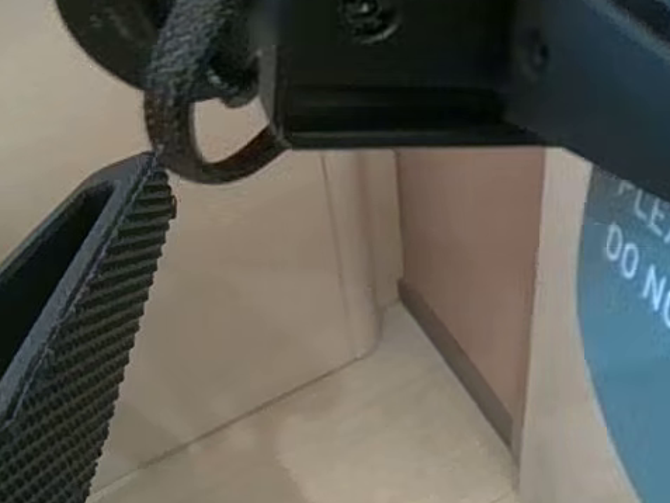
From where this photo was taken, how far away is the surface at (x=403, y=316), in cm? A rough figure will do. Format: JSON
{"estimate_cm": 112}
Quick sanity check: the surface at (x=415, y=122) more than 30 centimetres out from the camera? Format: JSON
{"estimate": false}
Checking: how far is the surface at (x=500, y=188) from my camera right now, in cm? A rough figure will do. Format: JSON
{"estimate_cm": 79}
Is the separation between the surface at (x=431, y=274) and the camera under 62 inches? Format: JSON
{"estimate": true}
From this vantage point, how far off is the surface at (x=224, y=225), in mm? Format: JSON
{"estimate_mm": 918}
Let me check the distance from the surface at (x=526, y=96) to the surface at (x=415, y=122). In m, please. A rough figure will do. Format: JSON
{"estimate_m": 0.02}
